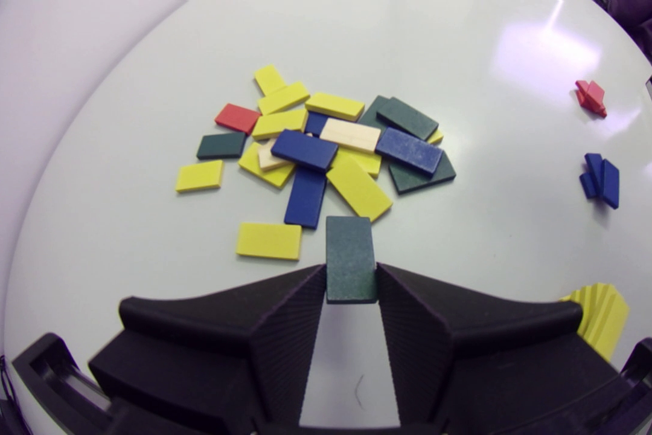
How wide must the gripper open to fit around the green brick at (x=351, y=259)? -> 2cm
